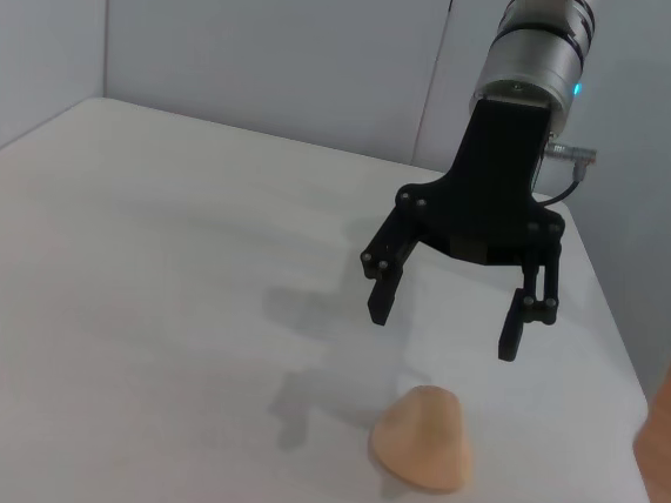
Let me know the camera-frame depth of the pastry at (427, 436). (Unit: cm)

42 centimetres

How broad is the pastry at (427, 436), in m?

0.06 metres

